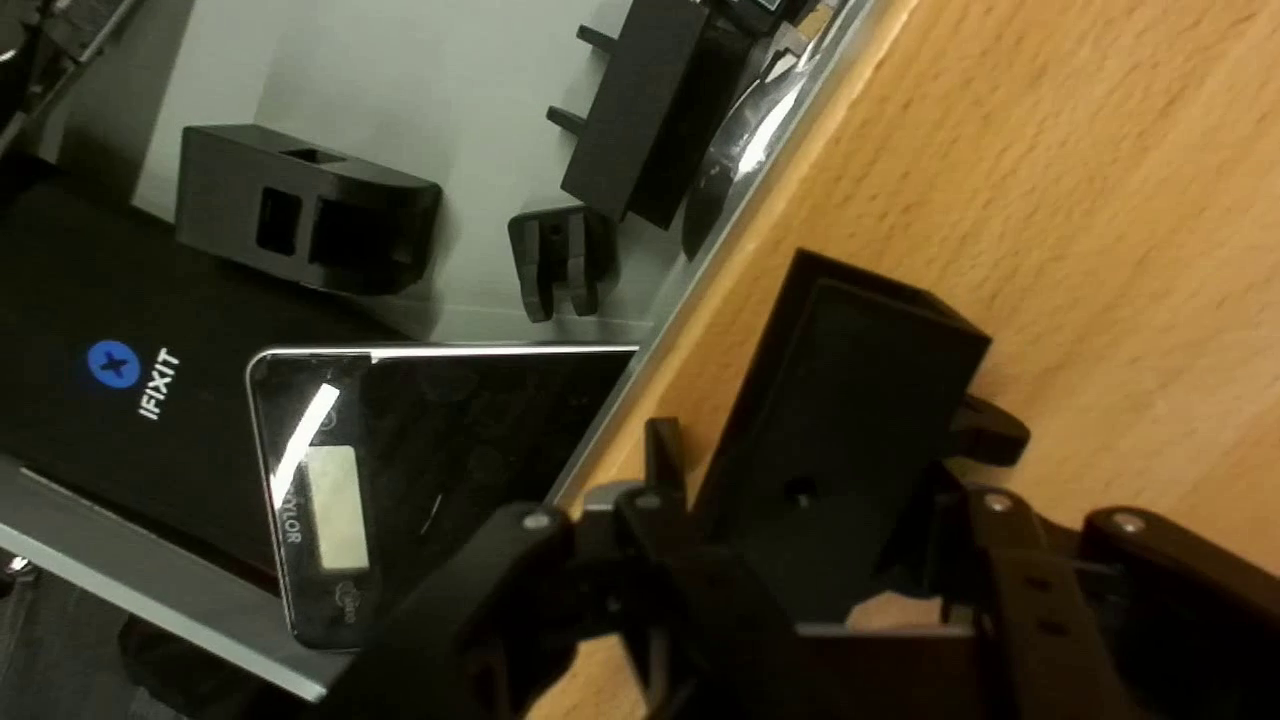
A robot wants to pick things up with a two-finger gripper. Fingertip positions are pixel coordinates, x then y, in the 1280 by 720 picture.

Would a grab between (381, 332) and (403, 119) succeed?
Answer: No

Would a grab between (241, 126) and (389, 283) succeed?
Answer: No

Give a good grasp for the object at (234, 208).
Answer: [[301, 299], [334, 105]]

